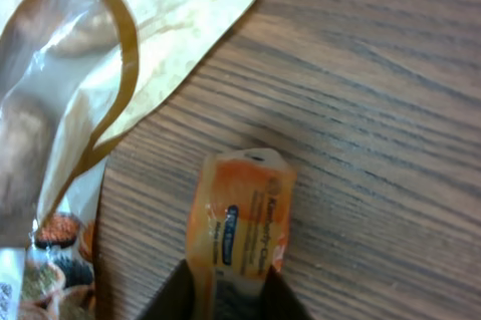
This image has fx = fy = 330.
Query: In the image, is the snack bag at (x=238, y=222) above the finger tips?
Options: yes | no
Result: yes
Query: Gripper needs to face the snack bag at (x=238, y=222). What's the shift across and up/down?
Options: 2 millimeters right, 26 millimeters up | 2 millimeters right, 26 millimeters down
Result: 2 millimeters right, 26 millimeters up
